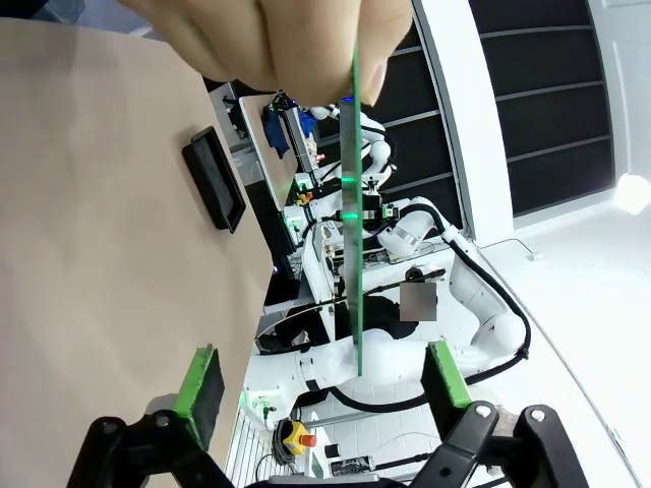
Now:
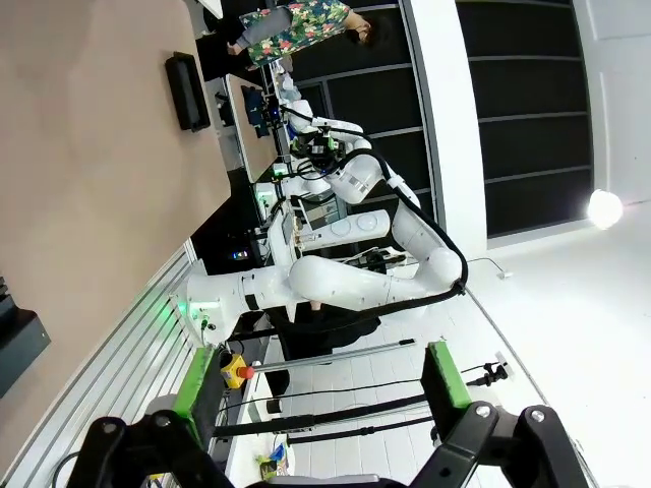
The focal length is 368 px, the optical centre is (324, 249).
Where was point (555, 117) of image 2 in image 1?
[572, 89]
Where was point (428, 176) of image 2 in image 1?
[449, 160]
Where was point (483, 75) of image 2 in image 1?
[496, 52]
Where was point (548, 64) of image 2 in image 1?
[560, 35]
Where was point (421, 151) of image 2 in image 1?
[440, 136]
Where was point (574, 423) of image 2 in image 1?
[611, 411]
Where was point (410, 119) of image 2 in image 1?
[426, 103]
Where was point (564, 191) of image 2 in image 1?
[585, 164]
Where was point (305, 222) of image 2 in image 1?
[333, 228]
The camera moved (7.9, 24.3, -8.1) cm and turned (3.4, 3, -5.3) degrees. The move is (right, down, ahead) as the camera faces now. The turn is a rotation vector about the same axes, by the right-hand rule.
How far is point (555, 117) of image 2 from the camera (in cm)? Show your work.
Same point in image 1: (572, 89)
Lens distortion: too large to triangulate
Depth by eye ~ 448.3 cm
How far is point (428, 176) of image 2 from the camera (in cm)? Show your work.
Same point in image 1: (449, 160)
Lens distortion: too large to triangulate
Depth by eye ~ 488.5 cm
